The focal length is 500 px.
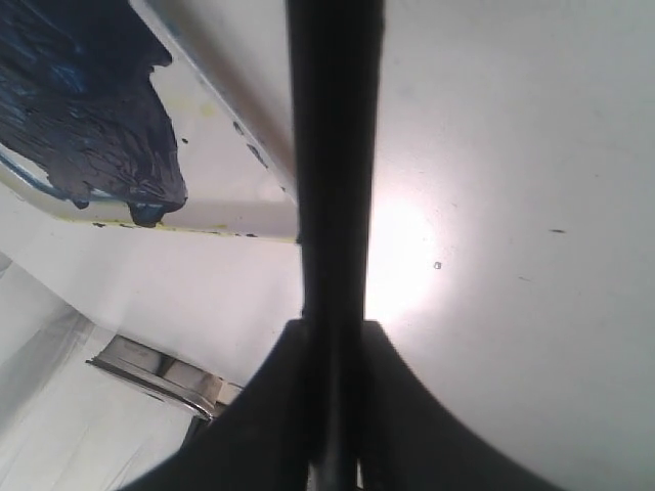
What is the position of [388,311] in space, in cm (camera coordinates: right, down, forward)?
(3.6, 5.2, 29.3)

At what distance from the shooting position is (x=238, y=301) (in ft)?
1.323

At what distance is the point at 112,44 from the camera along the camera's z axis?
180mm

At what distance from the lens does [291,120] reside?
17.8 centimetres

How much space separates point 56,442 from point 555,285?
44.43 inches

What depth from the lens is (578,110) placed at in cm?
12.9

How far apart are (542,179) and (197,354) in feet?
2.168

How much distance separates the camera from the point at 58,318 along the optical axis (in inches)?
35.84

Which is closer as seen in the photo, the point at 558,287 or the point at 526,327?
the point at 558,287

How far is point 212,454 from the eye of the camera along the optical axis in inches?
2.50

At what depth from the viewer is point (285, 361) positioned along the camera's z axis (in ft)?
0.292

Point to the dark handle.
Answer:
(333, 153)

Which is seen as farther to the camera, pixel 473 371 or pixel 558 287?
pixel 473 371

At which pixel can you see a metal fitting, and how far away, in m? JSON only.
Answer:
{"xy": [155, 371], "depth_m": 0.866}

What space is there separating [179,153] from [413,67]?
129 millimetres

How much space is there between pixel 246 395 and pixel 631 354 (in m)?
0.205

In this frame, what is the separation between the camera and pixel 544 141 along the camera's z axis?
0.141 m

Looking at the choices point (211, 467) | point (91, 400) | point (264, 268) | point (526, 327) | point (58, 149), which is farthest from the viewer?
point (91, 400)

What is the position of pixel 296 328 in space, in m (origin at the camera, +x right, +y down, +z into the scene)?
(-0.006, 0.022, 0.102)
